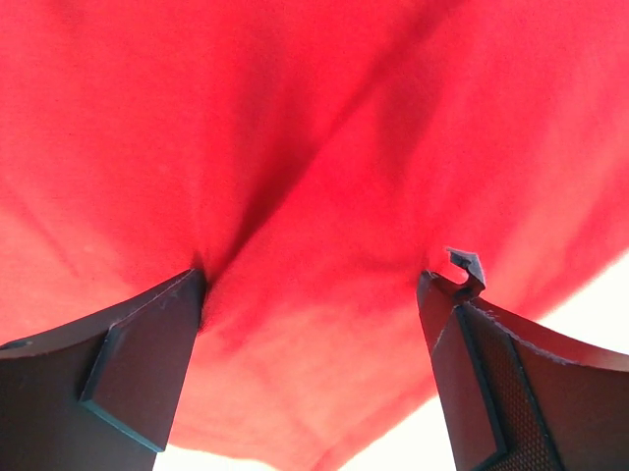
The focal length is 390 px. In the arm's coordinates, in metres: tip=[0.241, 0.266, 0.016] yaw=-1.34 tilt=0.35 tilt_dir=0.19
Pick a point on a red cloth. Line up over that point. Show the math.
Red cloth: pixel (314, 196)
Going straight down, the gripper lands at: (308, 281)
Error right in the picture ≈ 0.003 m
Error up in the picture ≈ 0.035 m
Picture right, in the arm's axes = (cos(yaw), sin(yaw)) = (cos(-1.34), sin(-1.34)) = (0.229, -0.973)
Picture up, in the arm's axes = (-sin(yaw), cos(yaw)) = (0.973, 0.229)
Move = error right × picture right + error up × picture up = 0.003 × (0.229, -0.973) + 0.035 × (0.973, 0.229) = (0.035, 0.005) m
New position = tip + move = (0.241, 0.266) + (0.035, 0.005) = (0.276, 0.271) m
Length of the move = √(0.035² + 0.005²) = 0.035 m
Lined up already (within 0.02 m)? 0.035 ≥ 0.02, so no
